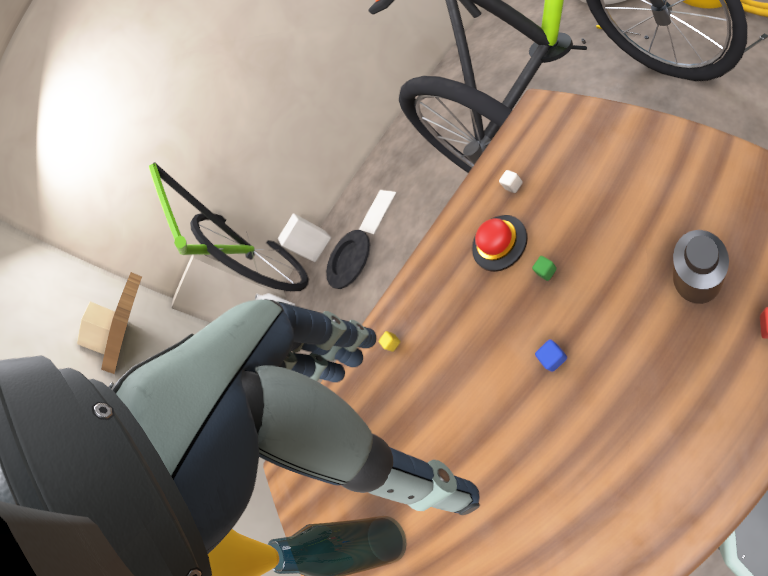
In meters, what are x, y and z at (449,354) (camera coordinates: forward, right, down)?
(0.348, 0.070, 0.071)

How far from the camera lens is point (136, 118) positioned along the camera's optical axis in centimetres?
155.5

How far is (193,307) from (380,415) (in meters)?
2.343

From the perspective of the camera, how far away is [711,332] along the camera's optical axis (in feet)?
0.552

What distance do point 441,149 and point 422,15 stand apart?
164.5cm

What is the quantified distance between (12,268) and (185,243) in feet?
4.754

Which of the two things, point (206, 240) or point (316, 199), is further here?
point (316, 199)

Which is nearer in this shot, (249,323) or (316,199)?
(249,323)

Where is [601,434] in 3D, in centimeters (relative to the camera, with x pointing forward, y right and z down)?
(21.0, 17.3, 11.6)

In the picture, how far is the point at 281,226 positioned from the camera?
243.6 centimetres

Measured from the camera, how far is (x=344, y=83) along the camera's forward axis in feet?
6.862

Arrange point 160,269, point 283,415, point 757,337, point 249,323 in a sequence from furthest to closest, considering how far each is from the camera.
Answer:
point 160,269, point 757,337, point 249,323, point 283,415

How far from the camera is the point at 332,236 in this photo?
237.6 cm

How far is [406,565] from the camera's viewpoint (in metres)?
0.272

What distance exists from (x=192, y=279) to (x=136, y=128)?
1146 mm

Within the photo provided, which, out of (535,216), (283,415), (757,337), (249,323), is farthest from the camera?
(535,216)

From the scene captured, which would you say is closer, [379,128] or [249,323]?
[249,323]

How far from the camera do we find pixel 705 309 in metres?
0.177

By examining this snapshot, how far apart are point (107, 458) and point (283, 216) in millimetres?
2543

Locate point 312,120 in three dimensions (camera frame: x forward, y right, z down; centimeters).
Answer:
(213.9, -50.7, -118.8)

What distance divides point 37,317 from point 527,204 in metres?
2.211

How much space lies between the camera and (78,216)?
63.65 inches

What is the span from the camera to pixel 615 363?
0.223 metres
